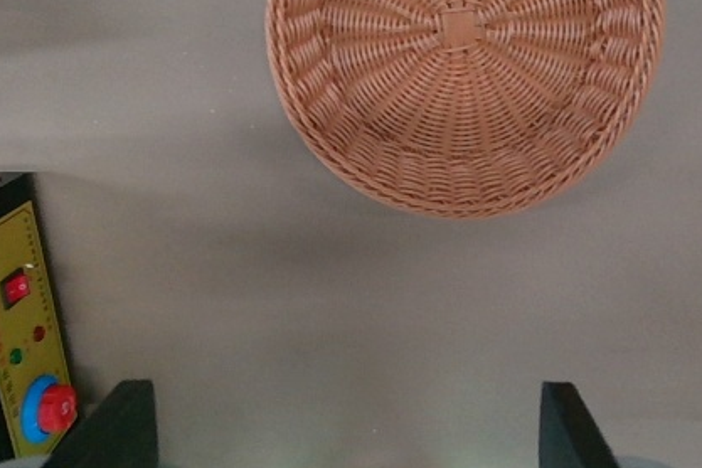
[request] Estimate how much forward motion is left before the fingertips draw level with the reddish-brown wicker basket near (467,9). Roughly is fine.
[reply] 0.38m forward.
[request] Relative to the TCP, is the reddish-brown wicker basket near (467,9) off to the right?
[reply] yep
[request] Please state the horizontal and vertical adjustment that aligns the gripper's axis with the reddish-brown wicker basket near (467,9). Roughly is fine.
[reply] 0.07m right and 0.13m up.
